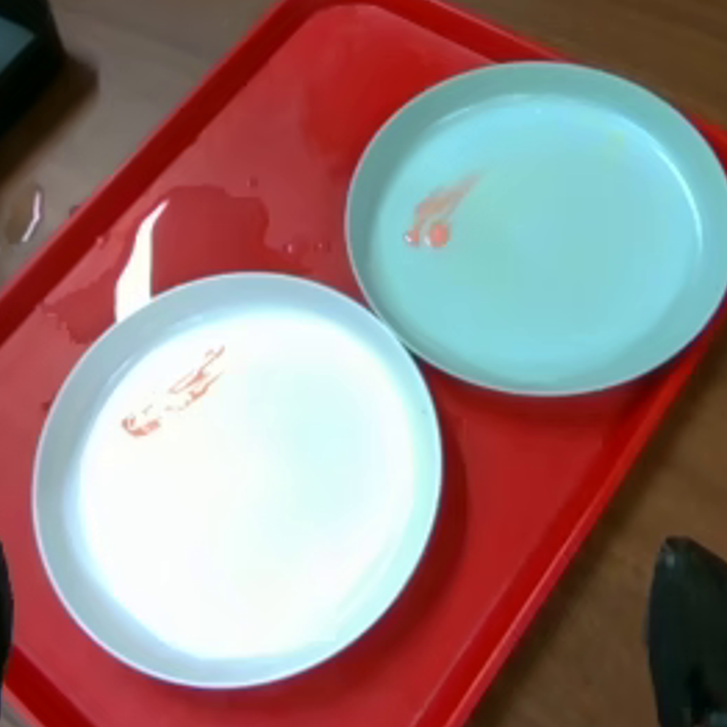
Q1. Is the right half of the image free of the part of the red tray @ column 245, row 159?
A1. yes

Q2. Turning the picture 90 degrees anticlockwise into portrait, which half would hold the red tray @ column 245, row 159, the bottom or top?
A2. bottom

